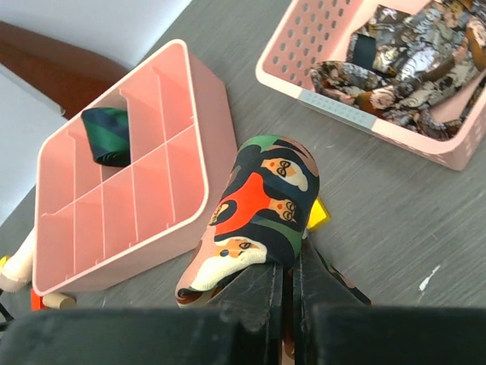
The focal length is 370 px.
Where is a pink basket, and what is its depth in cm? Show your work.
Position in the image: (122, 217)
Edges: (34, 262), (228, 107)
Size in the image = sqrt((228 - 34)^2 + (262 - 107)^2) = 248 px
Actual size ≈ 32.8 cm
Depth = focal length * actual size / size in the image = 370 * 32.8 / 248 = 48.9 cm
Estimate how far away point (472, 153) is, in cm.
31.4
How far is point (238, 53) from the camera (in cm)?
50.1
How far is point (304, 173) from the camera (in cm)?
13.6
